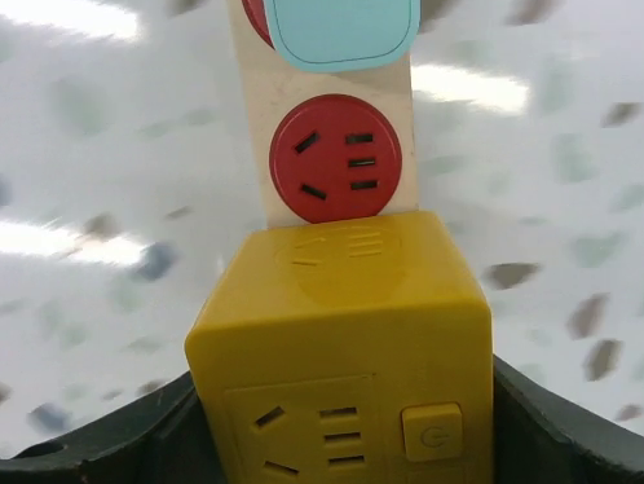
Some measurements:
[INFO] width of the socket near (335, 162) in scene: 4 centimeters
